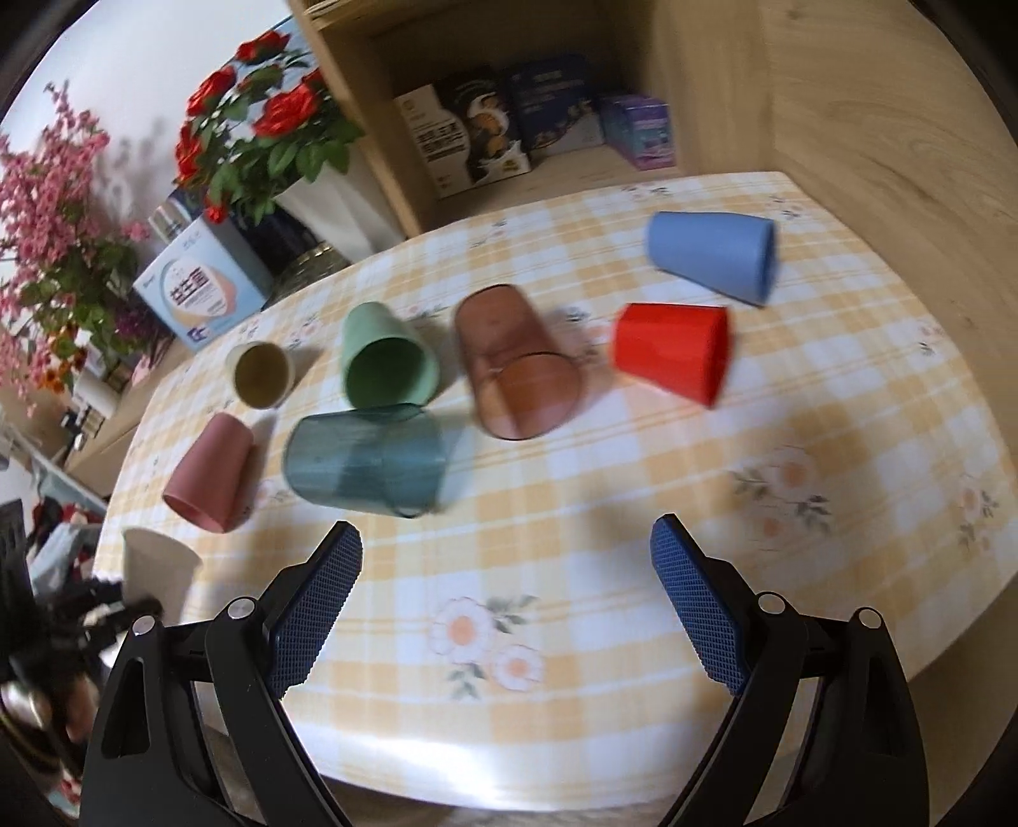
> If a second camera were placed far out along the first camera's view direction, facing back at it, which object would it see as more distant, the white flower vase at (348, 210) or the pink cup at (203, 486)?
the pink cup
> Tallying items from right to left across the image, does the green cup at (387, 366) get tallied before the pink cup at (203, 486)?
yes
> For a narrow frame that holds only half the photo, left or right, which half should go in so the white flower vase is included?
left
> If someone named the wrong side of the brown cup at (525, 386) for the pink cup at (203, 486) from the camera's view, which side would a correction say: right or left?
left
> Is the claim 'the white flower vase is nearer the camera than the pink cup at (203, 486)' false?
yes
